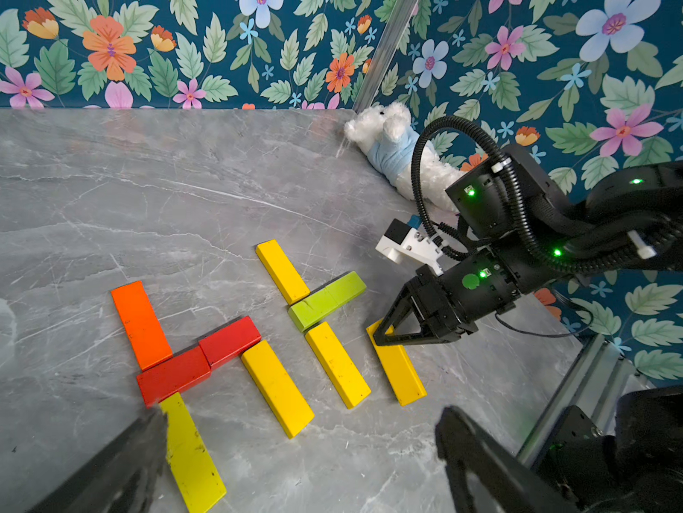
The forward distance from the fingertips along the gripper's axis to the building blocks at (276, 385) is 0.144 m.
The building blocks at (276, 385) lie to the gripper's left.
